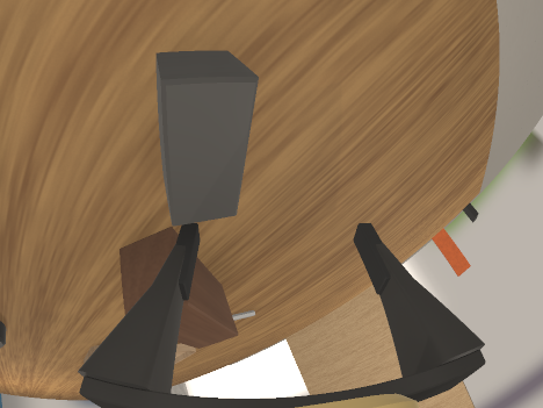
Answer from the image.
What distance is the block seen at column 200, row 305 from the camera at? 12.9 centimetres.
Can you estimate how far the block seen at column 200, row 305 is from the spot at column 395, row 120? 16.3 centimetres.
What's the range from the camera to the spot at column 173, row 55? 7.3 centimetres.
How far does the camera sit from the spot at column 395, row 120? 15.4 centimetres.
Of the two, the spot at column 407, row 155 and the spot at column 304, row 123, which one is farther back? The spot at column 407, row 155.
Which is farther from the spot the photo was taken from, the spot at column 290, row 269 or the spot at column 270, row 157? The spot at column 290, row 269.
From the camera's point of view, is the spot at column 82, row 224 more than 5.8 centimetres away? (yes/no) Yes.
